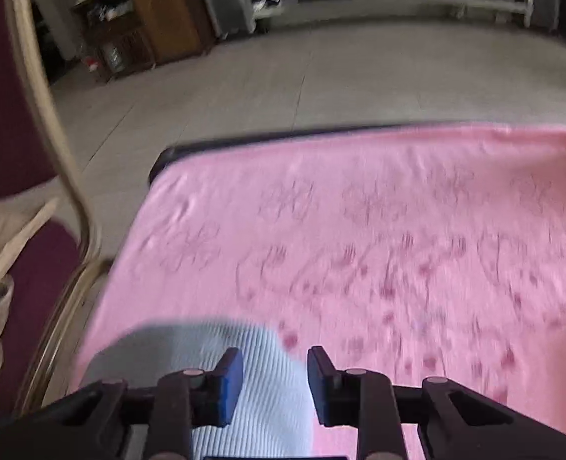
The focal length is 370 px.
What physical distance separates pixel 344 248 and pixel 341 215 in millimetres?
45

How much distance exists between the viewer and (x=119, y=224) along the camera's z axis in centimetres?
109.9

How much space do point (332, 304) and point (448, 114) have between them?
110.2 centimetres

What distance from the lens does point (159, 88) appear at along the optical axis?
178.7 cm

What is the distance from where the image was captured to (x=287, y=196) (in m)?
0.420

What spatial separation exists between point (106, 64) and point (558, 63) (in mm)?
2553

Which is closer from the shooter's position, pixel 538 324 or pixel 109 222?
pixel 538 324

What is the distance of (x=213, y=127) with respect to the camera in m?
1.367

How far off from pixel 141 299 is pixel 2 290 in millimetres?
150

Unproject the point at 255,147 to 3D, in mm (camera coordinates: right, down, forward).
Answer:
(-36, -110, 490)

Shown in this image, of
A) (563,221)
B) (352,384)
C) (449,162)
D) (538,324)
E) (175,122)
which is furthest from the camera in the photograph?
(175,122)

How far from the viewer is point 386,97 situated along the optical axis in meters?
1.292

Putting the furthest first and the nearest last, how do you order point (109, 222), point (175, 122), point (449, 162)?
point (175, 122) → point (109, 222) → point (449, 162)

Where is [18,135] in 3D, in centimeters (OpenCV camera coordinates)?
(-34.1, -13.3, 38.7)

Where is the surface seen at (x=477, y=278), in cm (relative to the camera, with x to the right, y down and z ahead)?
(17.6, 4.0, 30.4)

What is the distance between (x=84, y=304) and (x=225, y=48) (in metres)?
1.963

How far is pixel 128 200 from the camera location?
1172 mm

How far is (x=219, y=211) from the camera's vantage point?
42.6cm

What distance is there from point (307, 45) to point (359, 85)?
1.882 feet

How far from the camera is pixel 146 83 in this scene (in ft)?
6.233

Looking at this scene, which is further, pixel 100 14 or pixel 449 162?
pixel 100 14

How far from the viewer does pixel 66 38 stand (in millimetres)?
2784
